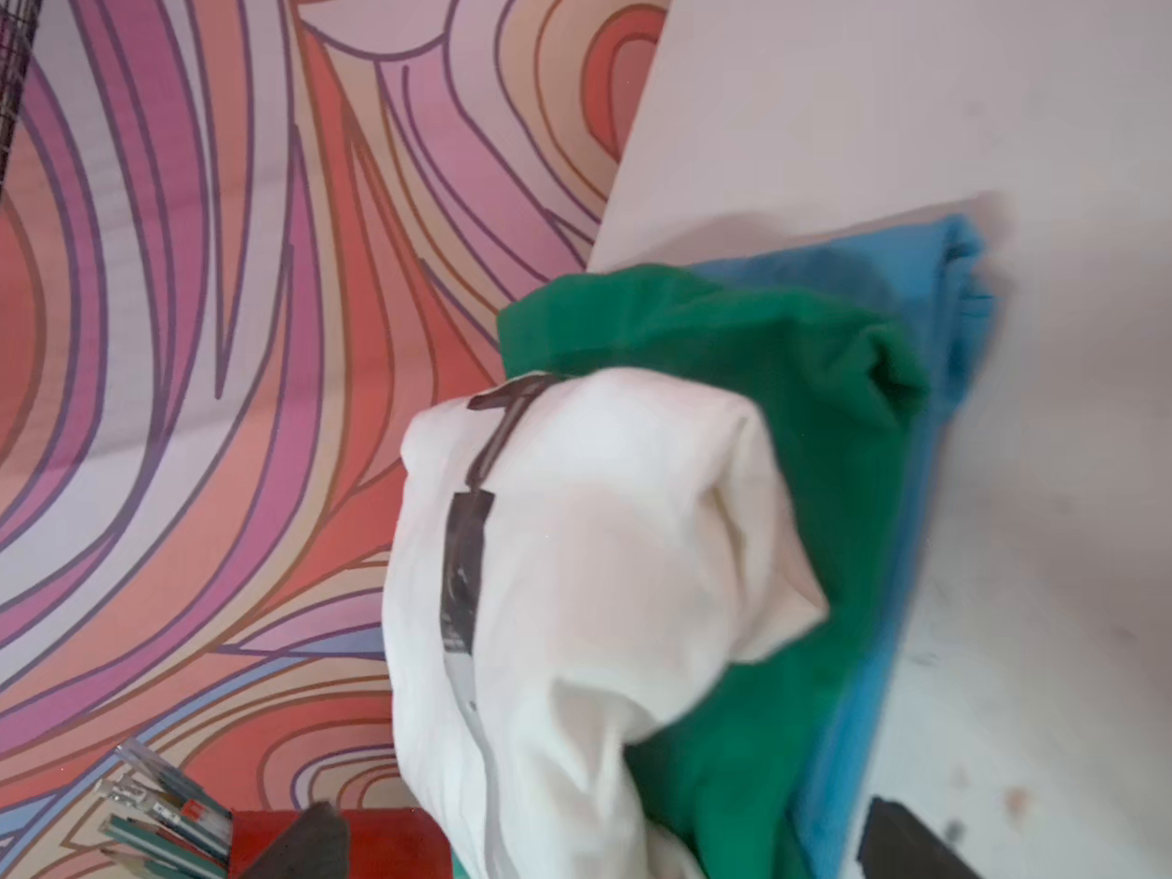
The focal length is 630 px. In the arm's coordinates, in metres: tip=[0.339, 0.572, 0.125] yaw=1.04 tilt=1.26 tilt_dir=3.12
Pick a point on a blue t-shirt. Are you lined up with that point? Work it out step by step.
Blue t-shirt: at (910, 281)
Spot straight below the gripper: (974, 837)
Gap right in the picture ≈ 0.034 m (measured in the arm's xy plane; from this camera angle, the point appears left of the landing spot)
Gap up in the picture ≈ 0.126 m
Picture right, in the arm's axes = (cos(yaw), sin(yaw)) = (cos(1.04), sin(1.04)) = (0.506, 0.862)
Picture up, in the arm's axes = (-sin(yaw), cos(yaw)) = (-0.862, 0.506)
Move = gap right × picture right + gap up × picture up = 0.034 × (0.506, 0.862) + 0.126 × (-0.862, 0.506) = (-0.091, 0.093) m
Target = tip + move = (0.339, 0.572) + (-0.091, 0.093) = (0.248, 0.665) m
Length of the move = √((-0.091)² + 0.093²) = 0.130 m
Lined up (within 0.02 m)? 0.130 ≥ 0.02, so no
